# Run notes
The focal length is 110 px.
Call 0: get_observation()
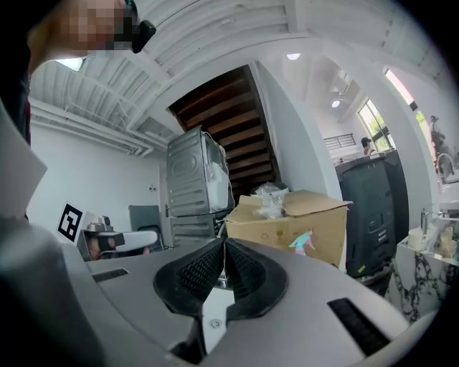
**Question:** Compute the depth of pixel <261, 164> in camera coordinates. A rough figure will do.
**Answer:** 2.1m.

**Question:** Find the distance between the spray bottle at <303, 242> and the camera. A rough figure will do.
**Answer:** 0.3m.

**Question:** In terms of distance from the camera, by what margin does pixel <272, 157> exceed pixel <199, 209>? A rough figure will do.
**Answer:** 1.2m.

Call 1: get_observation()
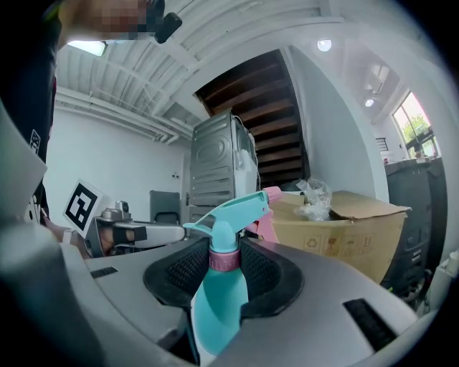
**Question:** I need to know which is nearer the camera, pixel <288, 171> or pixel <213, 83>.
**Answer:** Pixel <213, 83>.

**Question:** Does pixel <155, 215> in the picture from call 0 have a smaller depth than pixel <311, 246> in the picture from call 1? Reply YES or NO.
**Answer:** NO.

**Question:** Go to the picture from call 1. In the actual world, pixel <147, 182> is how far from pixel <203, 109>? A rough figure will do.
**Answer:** 1.6m.

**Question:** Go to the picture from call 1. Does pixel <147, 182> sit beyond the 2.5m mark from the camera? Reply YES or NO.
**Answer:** NO.

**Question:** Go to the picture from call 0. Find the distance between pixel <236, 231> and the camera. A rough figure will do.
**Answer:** 0.5m.

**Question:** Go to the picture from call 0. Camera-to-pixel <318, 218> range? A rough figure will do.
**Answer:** 0.3m.

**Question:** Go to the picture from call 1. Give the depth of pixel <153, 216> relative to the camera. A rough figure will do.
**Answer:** 1.6m.

